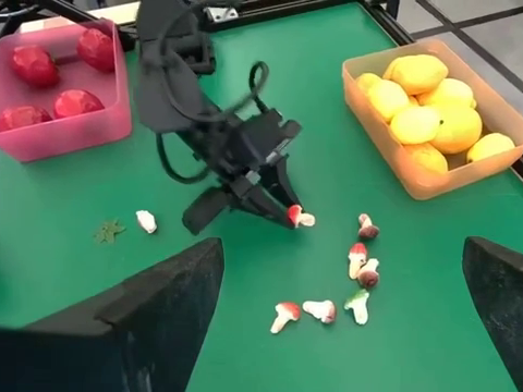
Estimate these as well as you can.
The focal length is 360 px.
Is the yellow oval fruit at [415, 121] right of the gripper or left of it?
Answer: right
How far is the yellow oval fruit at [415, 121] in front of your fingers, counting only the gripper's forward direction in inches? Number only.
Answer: 14.4
